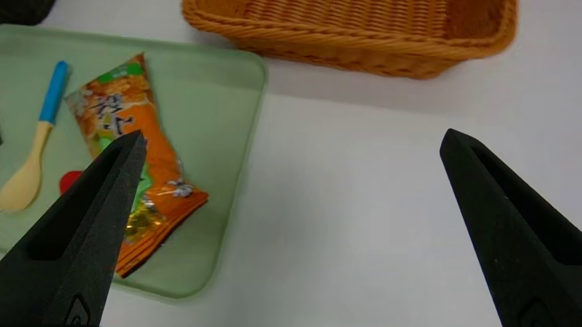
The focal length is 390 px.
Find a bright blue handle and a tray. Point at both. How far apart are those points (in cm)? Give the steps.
Bright blue handle: at (57, 83), depth: about 43.8 cm
Tray: at (209, 79), depth: about 43.2 cm
Difference across the image: about 17.3 cm
Depth difference = 43.8 - 43.2 = 0.6 cm
Total distance = sqrt(difference across the image^2 + depth difference^2) = sqrt(17.3^2 + 0.6^2) = 17.3 cm
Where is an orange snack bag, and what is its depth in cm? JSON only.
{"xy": [110, 104], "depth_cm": 36.9}
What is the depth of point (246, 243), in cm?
35.6
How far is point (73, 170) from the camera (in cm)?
40.8
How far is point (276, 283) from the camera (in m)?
0.34
